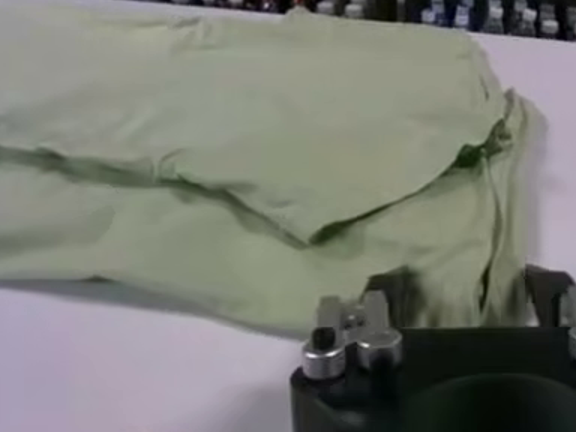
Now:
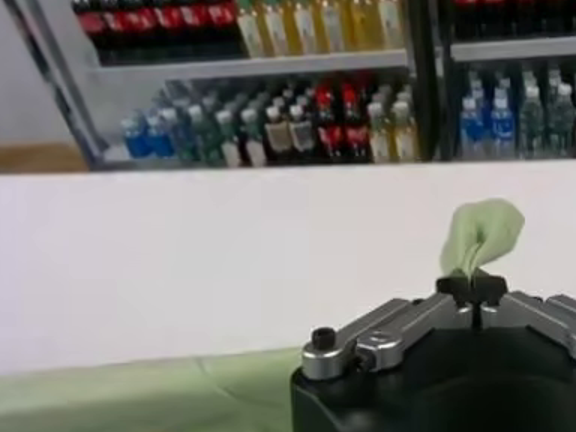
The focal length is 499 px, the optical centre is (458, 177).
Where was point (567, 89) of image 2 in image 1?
[532, 14]
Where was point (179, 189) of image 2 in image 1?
[72, 7]
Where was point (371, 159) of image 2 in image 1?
hidden
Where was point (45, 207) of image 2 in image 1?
out of view
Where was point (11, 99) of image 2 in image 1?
out of view
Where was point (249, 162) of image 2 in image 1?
hidden
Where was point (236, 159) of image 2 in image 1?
hidden
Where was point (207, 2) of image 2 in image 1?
out of view
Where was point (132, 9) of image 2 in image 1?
out of view
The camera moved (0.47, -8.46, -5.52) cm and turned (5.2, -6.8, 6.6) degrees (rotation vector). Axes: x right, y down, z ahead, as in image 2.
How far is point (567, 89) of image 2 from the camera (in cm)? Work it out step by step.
Same point in image 1: (532, 14)
Lens distortion: small
Without the rotation = (532, 14) rotated by (-5.2, 6.8, -6.6) degrees = (574, 49)
Disparity in y = 49 - 89 = -40 px
Pixels from centre = 49 - 177 = -128 px
Depth = (focal length * move down - pixels from centre * move ahead) / disparity = (499 * (-8.46) - (-128) * (-5.52)) / (-40) = (-4221.54 - 706.56) / (-40) = -4928.1 / (-40) = 123.2 cm
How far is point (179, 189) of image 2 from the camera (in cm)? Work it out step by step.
Same point in image 1: (72, 7)
Lens distortion: small
Without the rotation = (72, 7) rotated by (-5.2, 6.8, -6.6) degrees = (153, 105)
Disparity in y = 105 - 189 = -84 px
Pixels from centre = 105 - 177 = -72 px
Depth = (focal length * move down - pixels from centre * move ahead) / disparity = (499 * (-8.46) - (-72) * (-5.52)) / (-84) = (-4221.54 - 397.44) / (-84) = -4618.98 / (-84) = 55.0 cm
